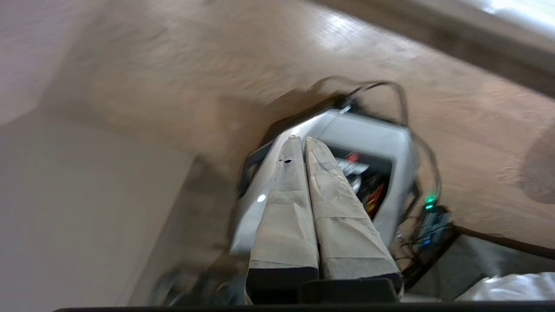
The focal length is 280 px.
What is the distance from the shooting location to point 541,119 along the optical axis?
1029 millimetres

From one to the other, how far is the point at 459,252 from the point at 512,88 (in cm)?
67.2

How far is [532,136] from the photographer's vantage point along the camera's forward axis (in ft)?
3.495

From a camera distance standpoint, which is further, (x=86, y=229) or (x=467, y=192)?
(x=467, y=192)

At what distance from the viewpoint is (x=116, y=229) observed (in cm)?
69.0

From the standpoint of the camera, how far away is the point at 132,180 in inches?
33.29

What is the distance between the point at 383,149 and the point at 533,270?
83.5 centimetres

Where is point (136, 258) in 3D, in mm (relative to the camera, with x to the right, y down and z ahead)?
(-324, 225, 647)

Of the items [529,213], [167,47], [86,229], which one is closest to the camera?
[86,229]

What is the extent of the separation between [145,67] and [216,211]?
63.0cm

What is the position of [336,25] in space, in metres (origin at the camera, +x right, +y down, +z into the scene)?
(0.180, -0.419, 0.877)

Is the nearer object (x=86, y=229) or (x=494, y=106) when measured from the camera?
(x=86, y=229)

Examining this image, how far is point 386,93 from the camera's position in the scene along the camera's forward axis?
98.0 cm

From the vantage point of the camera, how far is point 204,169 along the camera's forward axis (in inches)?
44.56

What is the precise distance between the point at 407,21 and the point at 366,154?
439 millimetres

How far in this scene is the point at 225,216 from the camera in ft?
4.089

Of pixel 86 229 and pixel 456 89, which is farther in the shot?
pixel 456 89

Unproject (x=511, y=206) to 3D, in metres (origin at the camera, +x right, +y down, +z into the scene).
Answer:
(1.033, 0.202, 1.246)

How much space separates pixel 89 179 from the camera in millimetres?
800

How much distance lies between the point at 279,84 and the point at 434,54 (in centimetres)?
51.5

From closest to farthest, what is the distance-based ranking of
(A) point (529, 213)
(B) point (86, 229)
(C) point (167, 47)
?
(B) point (86, 229) < (C) point (167, 47) < (A) point (529, 213)

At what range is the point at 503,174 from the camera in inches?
45.60

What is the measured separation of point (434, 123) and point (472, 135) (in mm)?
167
